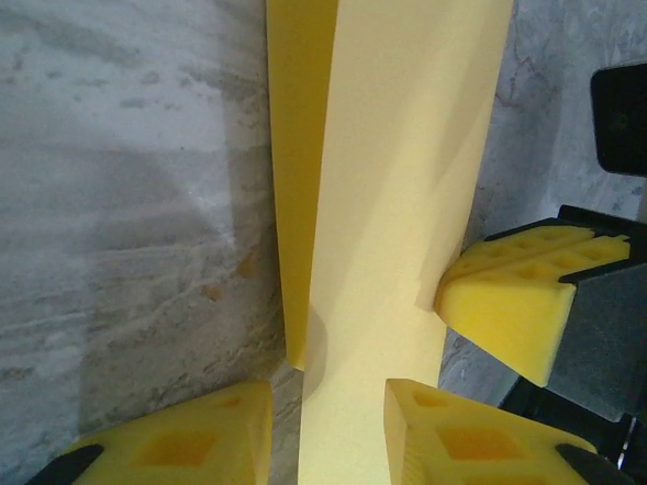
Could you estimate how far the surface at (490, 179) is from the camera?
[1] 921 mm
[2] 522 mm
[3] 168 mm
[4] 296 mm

3

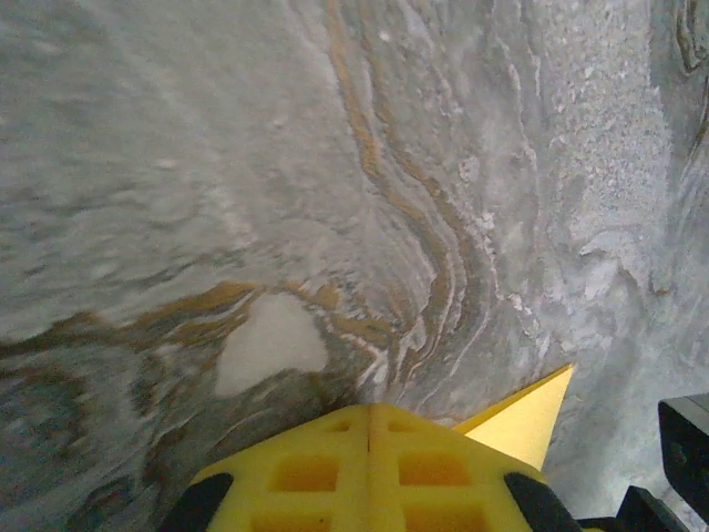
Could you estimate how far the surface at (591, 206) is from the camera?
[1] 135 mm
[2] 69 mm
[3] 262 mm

1

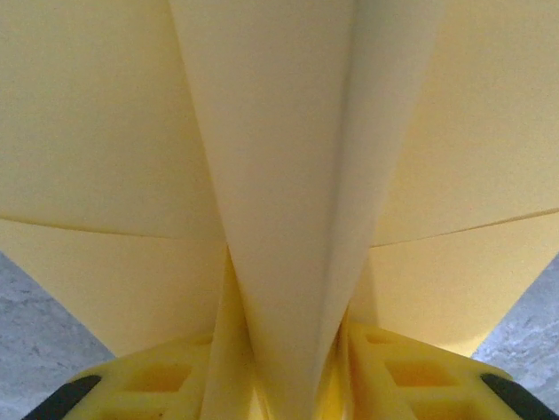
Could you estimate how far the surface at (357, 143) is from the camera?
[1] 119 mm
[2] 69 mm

2

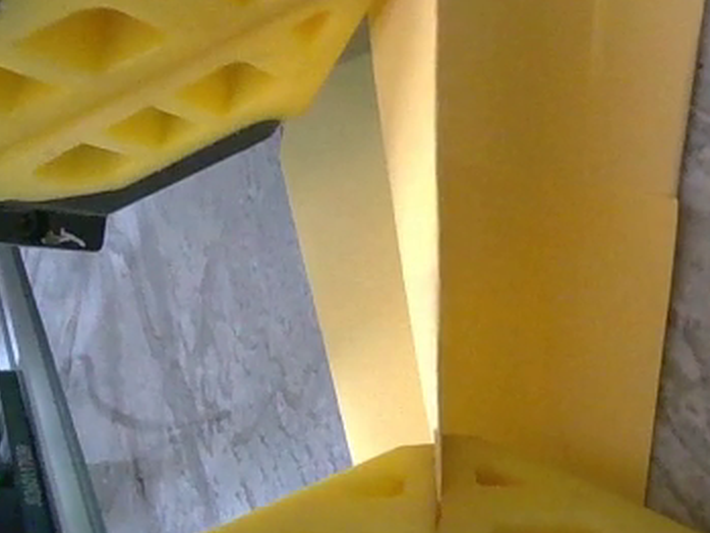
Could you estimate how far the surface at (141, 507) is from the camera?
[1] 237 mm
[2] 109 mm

1

